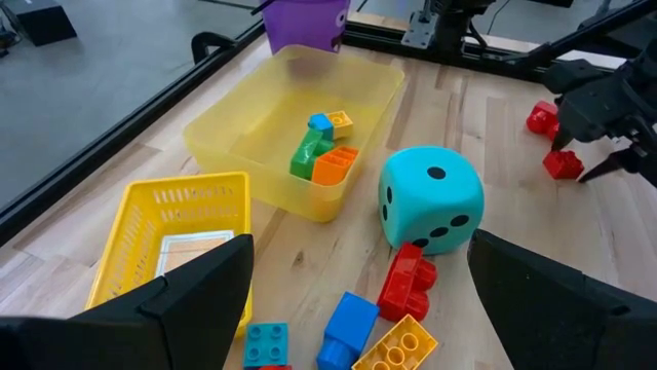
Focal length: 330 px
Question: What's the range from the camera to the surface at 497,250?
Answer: Close to 9.0 cm.

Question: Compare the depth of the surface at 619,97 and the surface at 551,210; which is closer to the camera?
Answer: The surface at 619,97, I think.

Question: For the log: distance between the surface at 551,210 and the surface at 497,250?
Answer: Estimated: 36.6 cm.

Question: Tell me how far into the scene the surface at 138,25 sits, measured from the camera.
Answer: The surface at 138,25 sits about 289.8 cm away.

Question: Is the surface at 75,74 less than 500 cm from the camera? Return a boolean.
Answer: True

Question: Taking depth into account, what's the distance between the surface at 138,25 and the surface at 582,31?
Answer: About 338.1 cm apart.

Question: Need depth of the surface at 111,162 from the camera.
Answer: Estimated at 41.1 cm.

